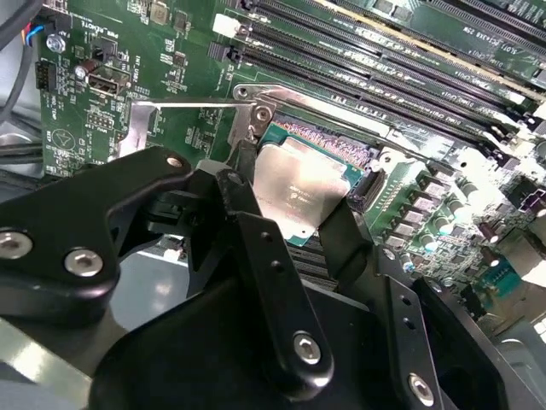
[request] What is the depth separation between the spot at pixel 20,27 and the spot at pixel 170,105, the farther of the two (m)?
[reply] about 0.034 m
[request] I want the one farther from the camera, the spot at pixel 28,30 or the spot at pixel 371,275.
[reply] the spot at pixel 28,30
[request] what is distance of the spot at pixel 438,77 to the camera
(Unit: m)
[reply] about 0.157 m
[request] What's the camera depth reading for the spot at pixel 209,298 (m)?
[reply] about 0.074 m
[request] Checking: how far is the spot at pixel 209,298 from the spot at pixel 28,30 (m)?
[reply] about 0.136 m
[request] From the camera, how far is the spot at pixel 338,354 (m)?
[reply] about 0.075 m
